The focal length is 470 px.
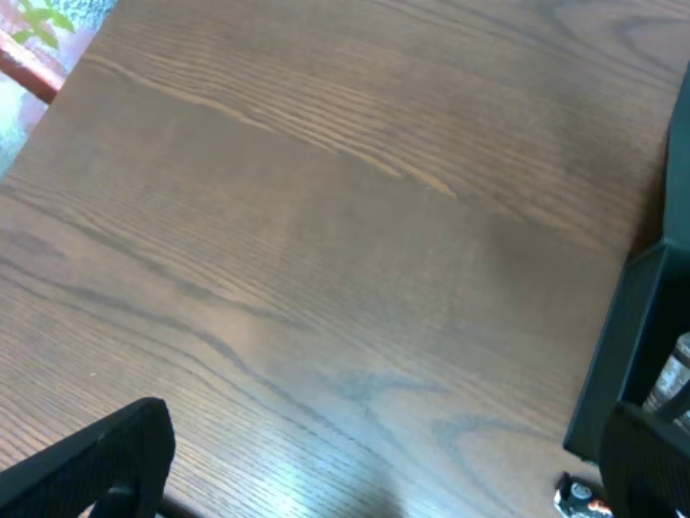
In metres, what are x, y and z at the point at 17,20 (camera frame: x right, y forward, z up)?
(-0.379, 0.569, 0.277)

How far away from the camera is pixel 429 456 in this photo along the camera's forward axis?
418mm

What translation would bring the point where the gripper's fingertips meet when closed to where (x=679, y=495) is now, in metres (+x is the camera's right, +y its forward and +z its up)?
(0.044, -0.029, -0.002)

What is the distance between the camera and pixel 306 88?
54.4cm

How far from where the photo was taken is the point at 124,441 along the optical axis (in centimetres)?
8.3

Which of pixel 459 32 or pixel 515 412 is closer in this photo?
pixel 515 412

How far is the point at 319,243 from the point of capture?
0.492 meters

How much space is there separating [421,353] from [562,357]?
5.13 inches

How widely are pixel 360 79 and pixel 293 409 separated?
365mm

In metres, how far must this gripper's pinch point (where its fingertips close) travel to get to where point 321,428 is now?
0.372

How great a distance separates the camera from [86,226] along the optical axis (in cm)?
55.2

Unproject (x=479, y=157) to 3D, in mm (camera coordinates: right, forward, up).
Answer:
(142, 482, 107)

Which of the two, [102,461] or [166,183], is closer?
[102,461]

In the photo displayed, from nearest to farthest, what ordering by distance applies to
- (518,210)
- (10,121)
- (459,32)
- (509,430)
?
(509,430) < (518,210) < (459,32) < (10,121)

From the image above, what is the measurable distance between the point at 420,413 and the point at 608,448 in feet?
1.177

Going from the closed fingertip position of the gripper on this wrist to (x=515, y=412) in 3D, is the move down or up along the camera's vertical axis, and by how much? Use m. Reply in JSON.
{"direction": "down", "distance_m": 0.106}

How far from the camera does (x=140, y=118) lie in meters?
0.578

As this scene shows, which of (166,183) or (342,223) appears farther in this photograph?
(166,183)

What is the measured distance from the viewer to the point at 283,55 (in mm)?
562

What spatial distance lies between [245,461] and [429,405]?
0.183 metres

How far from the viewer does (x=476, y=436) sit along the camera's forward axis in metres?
0.415

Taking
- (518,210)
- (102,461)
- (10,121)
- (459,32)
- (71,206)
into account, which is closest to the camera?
(102,461)

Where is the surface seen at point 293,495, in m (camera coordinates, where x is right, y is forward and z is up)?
(-0.046, 0.433, -0.219)

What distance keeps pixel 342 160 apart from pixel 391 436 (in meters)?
0.287

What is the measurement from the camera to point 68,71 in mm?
642

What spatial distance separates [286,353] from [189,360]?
0.338 feet

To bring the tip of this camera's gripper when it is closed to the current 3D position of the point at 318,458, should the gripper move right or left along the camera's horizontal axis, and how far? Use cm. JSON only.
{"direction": "left", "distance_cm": 3.1}
